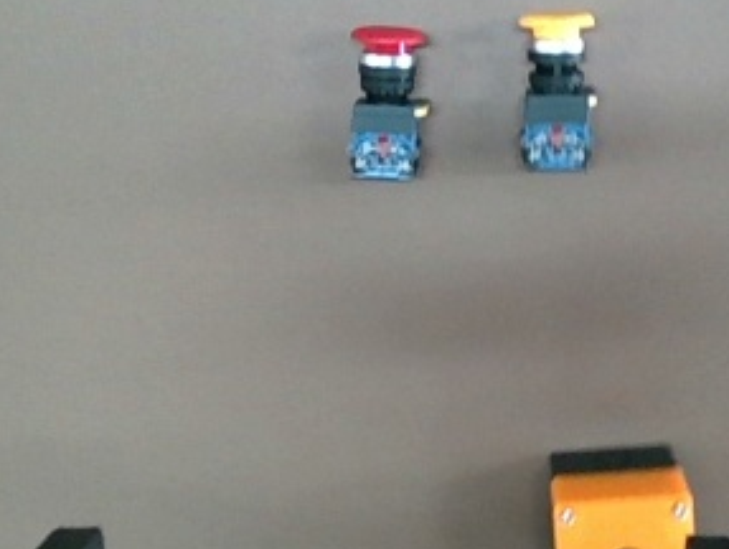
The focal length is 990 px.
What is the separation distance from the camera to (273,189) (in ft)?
1.810

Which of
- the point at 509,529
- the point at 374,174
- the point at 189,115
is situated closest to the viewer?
the point at 374,174

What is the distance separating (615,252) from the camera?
0.536m

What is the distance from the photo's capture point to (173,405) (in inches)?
23.47

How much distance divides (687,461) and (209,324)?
0.287m

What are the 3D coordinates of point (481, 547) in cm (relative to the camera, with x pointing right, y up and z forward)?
(7.1, -16.3, 59.6)

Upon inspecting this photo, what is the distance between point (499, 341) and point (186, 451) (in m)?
0.197

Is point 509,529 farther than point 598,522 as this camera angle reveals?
Yes

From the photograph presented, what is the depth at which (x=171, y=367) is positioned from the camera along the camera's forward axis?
1.934ft

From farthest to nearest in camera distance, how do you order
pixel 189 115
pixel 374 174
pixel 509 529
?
pixel 509 529 → pixel 189 115 → pixel 374 174

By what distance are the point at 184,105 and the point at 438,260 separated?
0.163m

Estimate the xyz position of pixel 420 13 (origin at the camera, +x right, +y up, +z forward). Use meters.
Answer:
(0.030, 0.138, 0.514)

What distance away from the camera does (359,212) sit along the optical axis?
1.801 feet

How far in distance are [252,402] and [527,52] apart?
256 millimetres

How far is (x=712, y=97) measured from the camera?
1.656ft

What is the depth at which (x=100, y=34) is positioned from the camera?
540 mm

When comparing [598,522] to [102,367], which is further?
[102,367]

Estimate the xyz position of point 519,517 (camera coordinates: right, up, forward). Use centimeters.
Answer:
(9.3, -14.3, 58.7)

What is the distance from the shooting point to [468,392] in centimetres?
57.0

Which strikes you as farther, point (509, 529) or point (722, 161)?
point (509, 529)

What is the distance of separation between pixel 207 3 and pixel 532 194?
0.666ft

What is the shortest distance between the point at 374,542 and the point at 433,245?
0.616 feet

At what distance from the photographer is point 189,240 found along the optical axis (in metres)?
0.566
